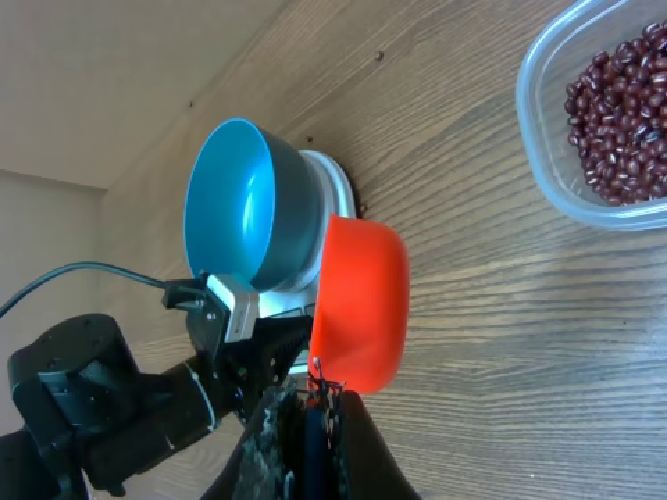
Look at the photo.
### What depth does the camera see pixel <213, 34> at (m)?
0.585 m

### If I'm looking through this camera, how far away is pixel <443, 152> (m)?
0.359 m

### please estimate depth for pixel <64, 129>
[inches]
30.3 in

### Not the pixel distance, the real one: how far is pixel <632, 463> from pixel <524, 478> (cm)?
6.7 cm

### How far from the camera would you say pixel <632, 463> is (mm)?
250 mm

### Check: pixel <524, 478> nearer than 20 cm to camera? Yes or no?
no

